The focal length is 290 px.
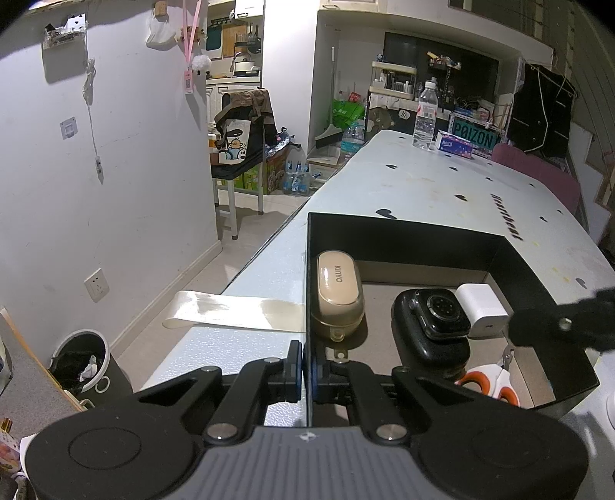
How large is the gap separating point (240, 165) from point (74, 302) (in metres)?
1.01

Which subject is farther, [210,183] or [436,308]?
[210,183]

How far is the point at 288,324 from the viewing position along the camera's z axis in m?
0.22

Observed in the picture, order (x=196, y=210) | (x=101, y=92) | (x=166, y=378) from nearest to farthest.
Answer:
(x=166, y=378), (x=101, y=92), (x=196, y=210)

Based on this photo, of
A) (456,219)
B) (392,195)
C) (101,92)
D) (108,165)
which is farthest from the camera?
(108,165)

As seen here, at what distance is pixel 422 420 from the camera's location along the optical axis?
66 mm

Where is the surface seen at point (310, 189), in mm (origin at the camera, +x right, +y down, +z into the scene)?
(31, -726, 2195)

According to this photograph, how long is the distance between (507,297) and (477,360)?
0.240 ft

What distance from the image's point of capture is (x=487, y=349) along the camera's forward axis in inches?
8.25

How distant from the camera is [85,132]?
0.57 m

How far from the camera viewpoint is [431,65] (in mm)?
1414

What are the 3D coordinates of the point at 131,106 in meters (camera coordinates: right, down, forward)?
(-0.578, -0.575, 0.685)

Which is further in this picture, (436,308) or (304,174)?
(304,174)

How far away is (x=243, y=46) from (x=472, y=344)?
2619mm

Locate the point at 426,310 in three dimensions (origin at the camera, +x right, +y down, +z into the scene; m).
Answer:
(0.083, 0.021, 0.186)

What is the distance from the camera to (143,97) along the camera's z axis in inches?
28.12

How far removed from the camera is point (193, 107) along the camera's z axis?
957 millimetres

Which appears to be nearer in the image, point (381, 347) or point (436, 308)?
point (436, 308)

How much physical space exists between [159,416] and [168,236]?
1.19 meters

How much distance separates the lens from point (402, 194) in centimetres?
45.8

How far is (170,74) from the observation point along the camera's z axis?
0.76 m

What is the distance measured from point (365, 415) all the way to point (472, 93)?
236.2 centimetres

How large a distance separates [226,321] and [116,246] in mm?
892
